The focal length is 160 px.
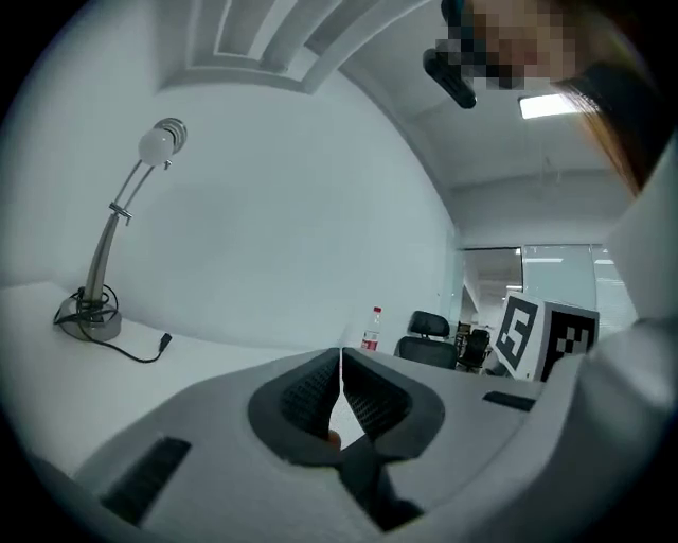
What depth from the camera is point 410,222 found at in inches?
42.48

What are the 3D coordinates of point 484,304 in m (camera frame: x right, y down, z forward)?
(6.125, 1.441, 5.304)

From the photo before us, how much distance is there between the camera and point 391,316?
0.93 metres

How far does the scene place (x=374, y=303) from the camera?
2.675 ft

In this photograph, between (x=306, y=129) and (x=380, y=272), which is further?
(x=380, y=272)

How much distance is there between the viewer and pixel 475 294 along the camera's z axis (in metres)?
4.24

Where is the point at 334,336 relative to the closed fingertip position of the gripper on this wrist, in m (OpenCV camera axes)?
(-0.030, 0.227, 0.541)

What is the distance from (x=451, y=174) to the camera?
83.04 inches

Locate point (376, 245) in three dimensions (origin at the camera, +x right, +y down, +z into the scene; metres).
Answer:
(0.195, -0.133, 0.822)

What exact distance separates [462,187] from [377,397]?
3.44 meters

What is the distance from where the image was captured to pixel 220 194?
0.39 metres

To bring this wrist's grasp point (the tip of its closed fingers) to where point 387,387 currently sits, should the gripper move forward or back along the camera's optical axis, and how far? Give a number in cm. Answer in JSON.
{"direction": "back", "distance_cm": 4.9}

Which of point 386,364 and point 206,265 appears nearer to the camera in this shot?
point 386,364

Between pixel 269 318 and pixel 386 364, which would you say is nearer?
pixel 386 364

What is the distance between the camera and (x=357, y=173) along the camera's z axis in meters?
0.74

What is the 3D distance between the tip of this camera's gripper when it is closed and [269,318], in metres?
0.45

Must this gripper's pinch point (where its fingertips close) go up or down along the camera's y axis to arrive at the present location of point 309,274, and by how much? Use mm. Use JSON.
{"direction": "up", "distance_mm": 41}

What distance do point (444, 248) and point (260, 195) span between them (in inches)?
72.85

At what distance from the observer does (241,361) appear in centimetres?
33.5

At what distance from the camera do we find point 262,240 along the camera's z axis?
471 mm

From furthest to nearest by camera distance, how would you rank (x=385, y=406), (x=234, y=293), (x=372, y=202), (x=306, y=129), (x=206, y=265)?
1. (x=372, y=202)
2. (x=306, y=129)
3. (x=234, y=293)
4. (x=206, y=265)
5. (x=385, y=406)

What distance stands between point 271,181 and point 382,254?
639 millimetres

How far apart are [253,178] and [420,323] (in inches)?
51.73

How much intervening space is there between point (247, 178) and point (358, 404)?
598mm

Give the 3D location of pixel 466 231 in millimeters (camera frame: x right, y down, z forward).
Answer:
(2070, -637, 2165)

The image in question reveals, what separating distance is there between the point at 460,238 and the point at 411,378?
2.93 meters

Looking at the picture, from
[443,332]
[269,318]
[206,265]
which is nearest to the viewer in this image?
[206,265]
